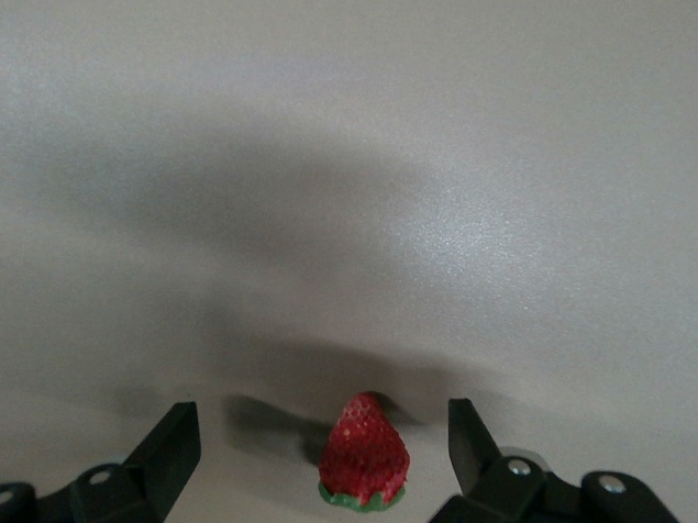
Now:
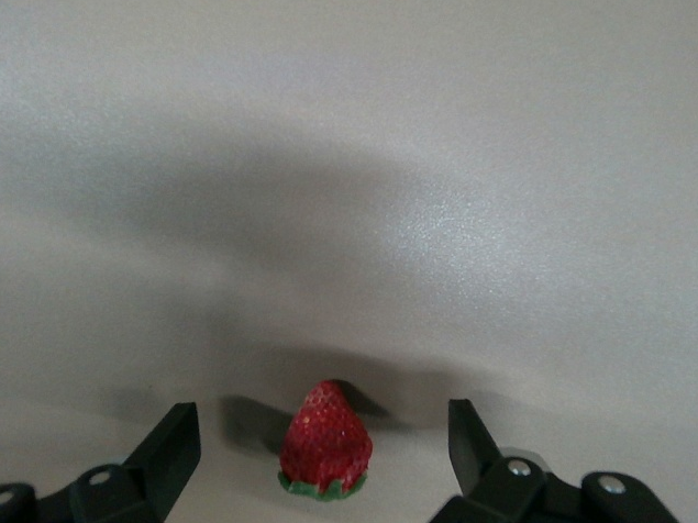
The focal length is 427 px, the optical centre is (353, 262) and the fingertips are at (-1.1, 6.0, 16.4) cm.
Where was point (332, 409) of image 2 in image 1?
[371, 422]
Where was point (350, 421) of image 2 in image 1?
[389, 434]
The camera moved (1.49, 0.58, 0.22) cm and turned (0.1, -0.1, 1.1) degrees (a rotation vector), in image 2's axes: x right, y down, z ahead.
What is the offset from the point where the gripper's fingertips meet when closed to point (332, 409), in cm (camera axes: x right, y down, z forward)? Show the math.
Same point in image 1: (371, 422)
Lens distortion: small
Without the rotation = (371, 422) rotated by (-0.1, 0.1, -1.1) degrees = (375, 422)
Shift in x = 375 - 332 = 43 px
Pixels from centre = 375 - 353 = 22 px
Depth = (focal length * move right - pixels from centre * move ahead) / shift = (427 * 1.49 - 22 * 0.22) / 43 = (636.23 - 4.84) / 43 = 631.39 / 43 = 14.7 cm
Right of the camera = (x - centre x) * depth / focal length = (332 - 353) * 14.7 / 427 = -0.7 cm
Down from the camera = (y - centre y) * depth / focal length = (409 - 262) * 14.7 / 427 = 5.1 cm
Offset = (right, down, depth) - fingertips = (-0.7, 5.1, 14.7) - (-1.1, 6.0, 16.4) = (0.4, -0.9, -1.7) cm
Between the fingers? maybe
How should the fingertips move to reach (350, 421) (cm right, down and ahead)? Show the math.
Same point in image 1: (389, 434)
Lens distortion: small
Without the rotation = (389, 434) rotated by (-0.1, 0.1, -1.1) degrees = (393, 434)
Shift in x = 393 - 350 = 43 px
Pixels from centre = 393 - 353 = 40 px
Depth = (focal length * move right - pixels from centre * move ahead) / shift = (427 * 1.49 - 40 * 0.22) / 43 = (636.23 - 8.8) / 43 = 627.43 / 43 = 14.6 cm
Right of the camera = (x - centre x) * depth / focal length = (350 - 353) * 14.6 / 427 = -0.1 cm
Down from the camera = (y - centre y) * depth / focal length = (421 - 262) * 14.6 / 427 = 5.4 cm
Offset = (right, down, depth) - fingertips = (-0.1, 5.4, 14.6) - (-1.1, 6.0, 16.4) = (1.0, -0.6, -1.8) cm
Between the fingers? yes
